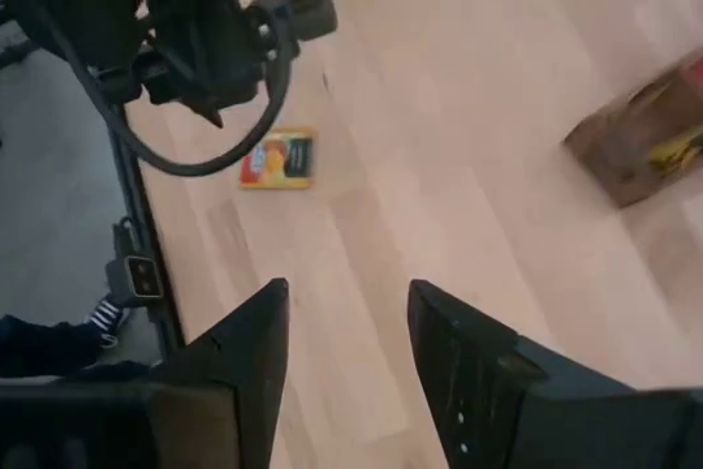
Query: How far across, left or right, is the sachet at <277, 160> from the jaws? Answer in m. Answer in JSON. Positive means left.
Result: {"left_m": 0.049}
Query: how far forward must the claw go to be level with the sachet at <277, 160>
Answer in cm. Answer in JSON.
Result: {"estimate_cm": 34.8}
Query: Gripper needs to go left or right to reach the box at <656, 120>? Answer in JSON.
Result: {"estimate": "right"}
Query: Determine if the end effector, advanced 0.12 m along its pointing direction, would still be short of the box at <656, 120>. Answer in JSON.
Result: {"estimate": true}
